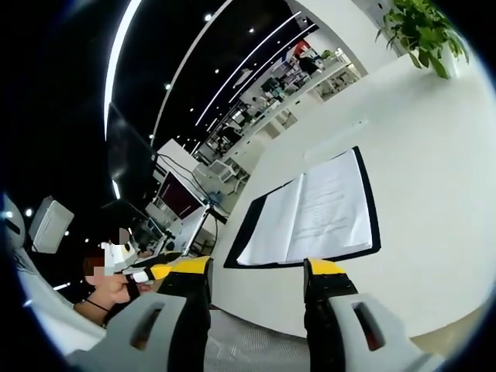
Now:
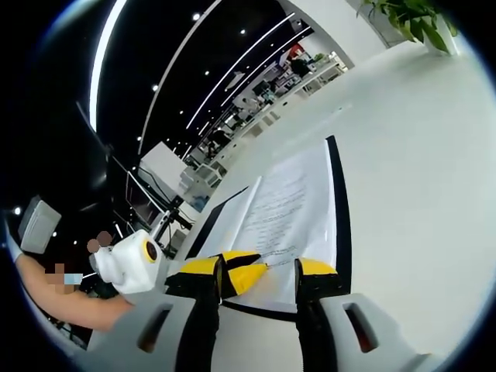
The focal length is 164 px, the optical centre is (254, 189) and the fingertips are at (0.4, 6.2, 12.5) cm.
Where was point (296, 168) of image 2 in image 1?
[333, 168]
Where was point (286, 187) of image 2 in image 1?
[328, 182]
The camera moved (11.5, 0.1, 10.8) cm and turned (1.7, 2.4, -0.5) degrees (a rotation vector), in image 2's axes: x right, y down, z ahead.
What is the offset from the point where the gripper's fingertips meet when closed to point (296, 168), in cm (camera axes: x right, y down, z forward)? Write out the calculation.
In image 1: (333, 168)
Lens distortion: too large to triangulate
Depth by eye ≈ 30.7 cm
Right of the camera ≈ 8.0 cm
Down from the camera ≈ -4.0 cm
Offset = (right, down, depth) - fingertips = (8.0, -4.0, 30.7) - (0.4, 6.2, 12.5) = (7.6, -10.2, 18.2) cm
Between the fingers? no
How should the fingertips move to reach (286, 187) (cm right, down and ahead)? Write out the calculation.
In image 1: (328, 182)
Lens distortion: too large to triangulate
Depth by eye ≈ 28.6 cm
Right of the camera = (x - centre x) × depth / focal length = (286 - 254) × 28.6 / 164 = 5.6 cm
Down from the camera = (y - centre y) × depth / focal length = (187 - 189) × 28.6 / 164 = -0.3 cm
Offset = (right, down, depth) - fingertips = (5.6, -0.3, 28.6) - (0.4, 6.2, 12.5) = (5.2, -6.5, 16.1) cm
Between the fingers? no
